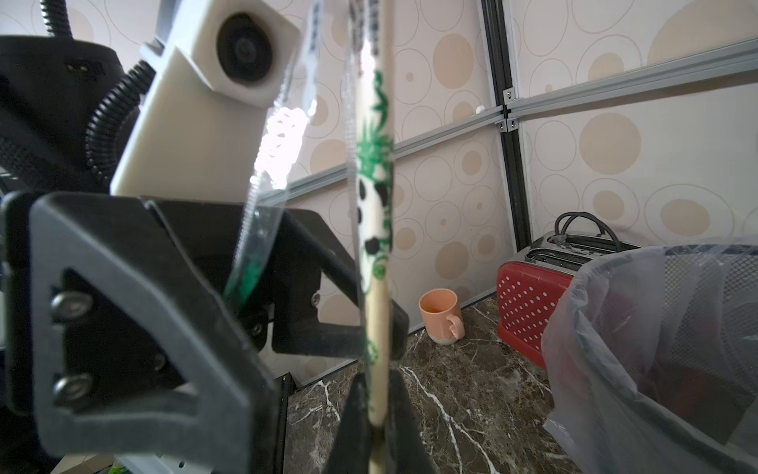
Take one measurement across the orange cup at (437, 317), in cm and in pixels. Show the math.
Actual span ≈ 8.2 cm
Edge pixels: (424, 321), (460, 312)
Span in the image = sqrt((460 - 424)^2 + (321 - 312)^2) = 37 px
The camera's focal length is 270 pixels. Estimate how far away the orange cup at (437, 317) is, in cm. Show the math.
Distance from the camera = focal length * actual span / span in the image = 270 * 8.2 / 37 = 59.8 cm
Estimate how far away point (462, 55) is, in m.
0.61
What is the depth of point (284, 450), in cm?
52.0
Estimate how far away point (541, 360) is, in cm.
48.6
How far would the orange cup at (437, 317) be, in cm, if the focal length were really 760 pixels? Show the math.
Distance from the camera = focal length * actual span / span in the image = 760 * 8.2 / 37 = 168.4 cm
